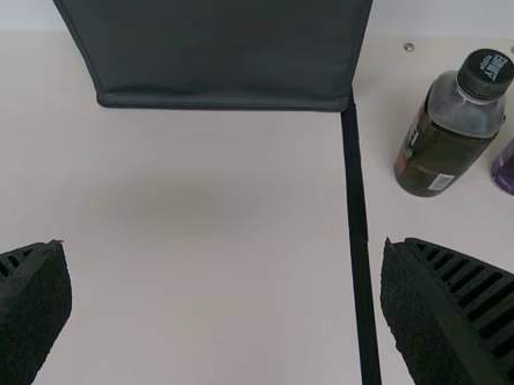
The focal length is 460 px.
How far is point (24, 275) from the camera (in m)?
0.095
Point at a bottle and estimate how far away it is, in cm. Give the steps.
Pixel: (460, 118)
Edges: (422, 106), (491, 141)
Span in pixels = sqrt((491 - 422)^2 + (141 - 106)^2) = 77 px
Physical span ≈ 6.6 cm
Depth = focal length * physical span / span in pixels = 460 * 6.6 / 77 = 39.4 cm
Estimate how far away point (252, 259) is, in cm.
46.3
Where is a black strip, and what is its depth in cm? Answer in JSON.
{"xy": [352, 149], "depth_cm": 52.1}
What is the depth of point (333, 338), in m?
0.431
